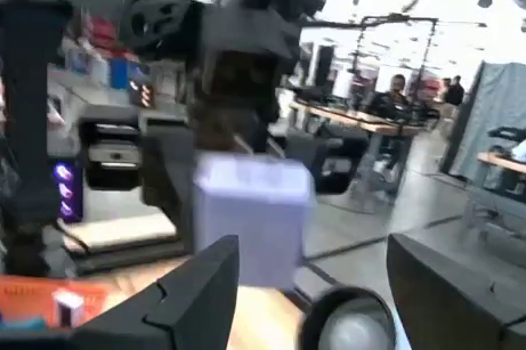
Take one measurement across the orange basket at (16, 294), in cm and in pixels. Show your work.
True size ≈ 5.5 cm
Edges: (20, 277), (22, 319)
Size in the image = √((22 - 20)² + (319 - 277)²) = 42 px
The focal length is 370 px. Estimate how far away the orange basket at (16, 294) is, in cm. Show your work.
Distance from the camera = focal length · true size / size in the image = 370 · 5.5 / 42 = 48.5 cm
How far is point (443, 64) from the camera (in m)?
5.286
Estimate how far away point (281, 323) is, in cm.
58.0
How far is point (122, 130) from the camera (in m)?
0.224
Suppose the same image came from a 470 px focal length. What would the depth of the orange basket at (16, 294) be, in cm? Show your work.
Distance from the camera = focal length · true size / size in the image = 470 · 5.5 / 42 = 61.5 cm
